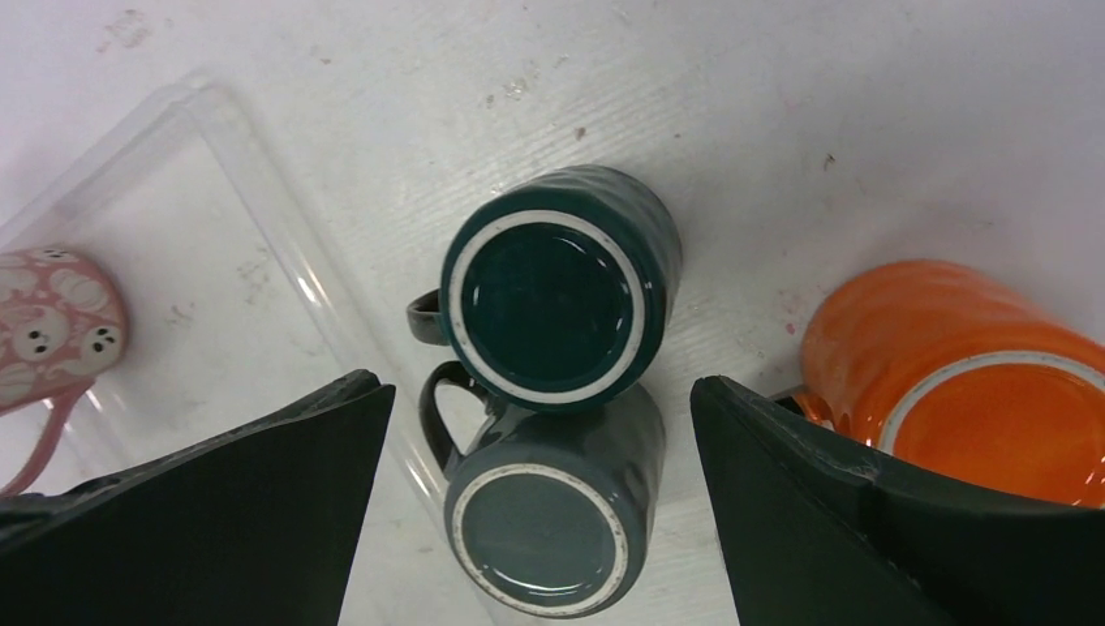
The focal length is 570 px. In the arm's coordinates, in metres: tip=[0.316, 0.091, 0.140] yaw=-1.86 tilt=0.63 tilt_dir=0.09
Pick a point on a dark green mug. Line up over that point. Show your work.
Dark green mug: pixel (554, 286)
Where the gripper would land: (574, 326)
Error right in the picture ≈ -0.007 m
Error up in the picture ≈ 0.014 m
Picture right, in the arm's axes = (cos(yaw), sin(yaw)) = (cos(-1.86), sin(-1.86)) = (-0.285, -0.958)
Picture up, in the arm's axes = (-sin(yaw), cos(yaw)) = (0.958, -0.285)
Move = error right · picture right + error up · picture up = -0.007 · (-0.285, -0.958) + 0.014 · (0.958, -0.285) = (0.015, 0.003) m
New position = tip + move = (0.316, 0.091) + (0.015, 0.003) = (0.331, 0.094) m
Distance to move = √(0.015² + 0.003²) = 0.015 m
Lined up before the move (within 0.02 m)? 0.015 < 0.02, so yes
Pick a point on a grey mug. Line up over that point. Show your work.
Grey mug: pixel (547, 522)
Where the gripper would land: (574, 326)
Error right in the picture ≈ -0.009 m
Error up in the picture ≈ -0.080 m
Picture right, in the arm's axes = (cos(yaw), sin(yaw)) = (cos(-1.86), sin(-1.86)) = (-0.285, -0.958)
Picture up, in the arm's axes = (-sin(yaw), cos(yaw)) = (0.958, -0.285)
Move = error right · picture right + error up · picture up = -0.009 · (-0.285, -0.958) + (-0.080) · (0.958, -0.285) = (-0.074, 0.031) m
New position = tip + move = (0.316, 0.091) + (-0.074, 0.031) = (0.242, 0.122) m
Distance to move = √((-0.074)² + 0.031²) = 0.080 m
Lined up before the move (within 0.02 m)? 0.080 ≥ 0.02, so no
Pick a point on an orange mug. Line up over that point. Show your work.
Orange mug: pixel (958, 378)
Where the gripper would land: (574, 326)
Error right in the picture ≈ 0.118 m
Error up in the picture ≈ -0.007 m
Picture right, in the arm's axes = (cos(yaw), sin(yaw)) = (cos(-1.86), sin(-1.86)) = (-0.285, -0.958)
Picture up, in the arm's axes = (-sin(yaw), cos(yaw)) = (0.958, -0.285)
Move = error right · picture right + error up · picture up = 0.118 · (-0.285, -0.958) + (-0.007) · (0.958, -0.285) = (-0.040, -0.111) m
New position = tip + move = (0.316, 0.091) + (-0.040, -0.111) = (0.276, -0.020) m
Distance to move = √((-0.040)² + (-0.111)²) = 0.118 m
Lined up before the move (within 0.02 m)? 0.118 ≥ 0.02, so no
